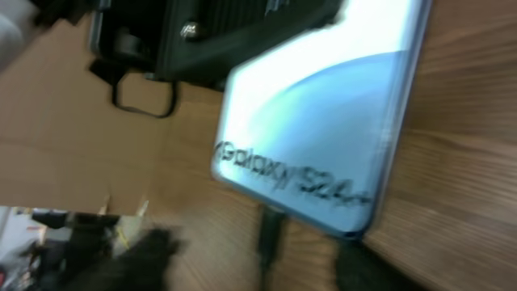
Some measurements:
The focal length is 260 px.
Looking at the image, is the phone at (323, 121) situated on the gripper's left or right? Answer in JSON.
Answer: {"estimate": "right"}
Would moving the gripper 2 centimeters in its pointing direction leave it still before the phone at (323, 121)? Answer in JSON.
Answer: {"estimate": false}
